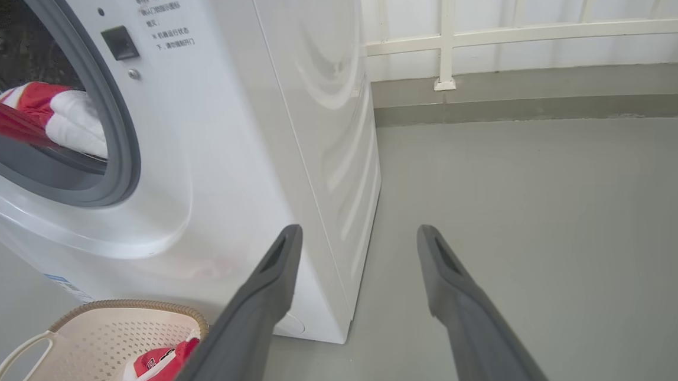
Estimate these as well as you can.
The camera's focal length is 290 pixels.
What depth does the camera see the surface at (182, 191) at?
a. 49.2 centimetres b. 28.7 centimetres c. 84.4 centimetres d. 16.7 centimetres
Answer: b
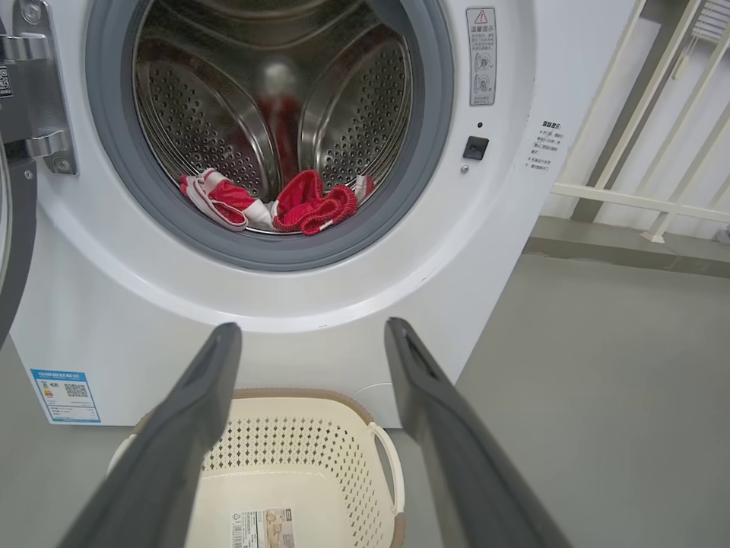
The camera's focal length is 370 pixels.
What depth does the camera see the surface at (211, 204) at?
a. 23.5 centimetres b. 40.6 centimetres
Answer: b
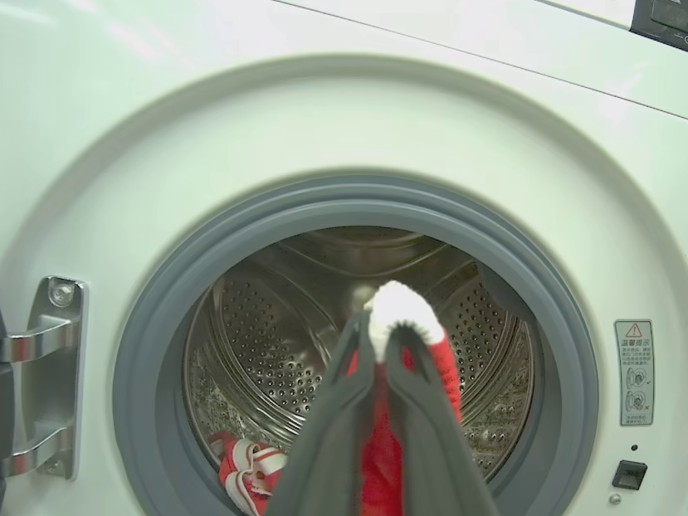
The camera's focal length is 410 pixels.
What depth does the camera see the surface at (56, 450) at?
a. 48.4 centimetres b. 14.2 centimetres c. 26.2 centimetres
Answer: c
